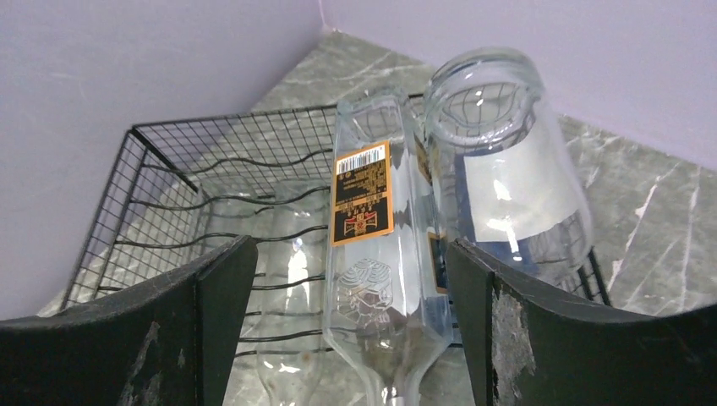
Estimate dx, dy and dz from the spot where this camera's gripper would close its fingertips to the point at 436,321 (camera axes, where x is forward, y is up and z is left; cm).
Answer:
(5.8, -4.9, -4.6)

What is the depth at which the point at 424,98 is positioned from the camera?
0.290 m

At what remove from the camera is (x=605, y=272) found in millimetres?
366

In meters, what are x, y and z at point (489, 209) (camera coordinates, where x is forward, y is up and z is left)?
(0.234, -0.005, -0.080)

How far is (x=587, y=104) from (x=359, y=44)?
0.343m

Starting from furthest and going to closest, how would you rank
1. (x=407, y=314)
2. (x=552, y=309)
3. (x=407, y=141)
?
(x=407, y=141), (x=407, y=314), (x=552, y=309)

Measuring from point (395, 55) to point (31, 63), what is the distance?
436 mm

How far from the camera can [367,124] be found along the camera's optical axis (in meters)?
0.283

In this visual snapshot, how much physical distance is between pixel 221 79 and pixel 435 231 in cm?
41.2

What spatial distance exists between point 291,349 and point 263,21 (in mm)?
447

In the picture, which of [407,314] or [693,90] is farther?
[693,90]

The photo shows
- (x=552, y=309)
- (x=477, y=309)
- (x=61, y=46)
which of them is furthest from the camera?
(x=61, y=46)

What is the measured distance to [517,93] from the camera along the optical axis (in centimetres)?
26.3

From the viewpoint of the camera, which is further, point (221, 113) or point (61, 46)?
point (221, 113)

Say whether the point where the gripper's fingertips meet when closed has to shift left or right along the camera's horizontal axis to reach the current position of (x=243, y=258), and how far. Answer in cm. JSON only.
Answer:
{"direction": "left", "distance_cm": 3.9}

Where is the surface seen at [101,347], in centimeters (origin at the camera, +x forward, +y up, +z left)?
(6.3, -2.5, 4.6)

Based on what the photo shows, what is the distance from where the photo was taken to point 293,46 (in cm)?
60.0

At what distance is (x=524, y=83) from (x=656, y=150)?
0.282m

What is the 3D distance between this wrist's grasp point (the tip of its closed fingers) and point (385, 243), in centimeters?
7.3

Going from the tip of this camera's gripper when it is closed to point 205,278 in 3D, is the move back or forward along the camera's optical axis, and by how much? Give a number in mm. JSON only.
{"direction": "back", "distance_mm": 47}

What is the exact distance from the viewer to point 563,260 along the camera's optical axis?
0.222 meters

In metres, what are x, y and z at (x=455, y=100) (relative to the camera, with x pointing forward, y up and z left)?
(0.272, 0.075, -0.067)

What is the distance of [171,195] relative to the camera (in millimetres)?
492

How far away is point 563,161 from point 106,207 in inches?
19.82

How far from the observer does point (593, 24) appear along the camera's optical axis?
0.377 m

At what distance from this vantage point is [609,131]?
0.448 m

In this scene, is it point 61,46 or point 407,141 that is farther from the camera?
point 61,46
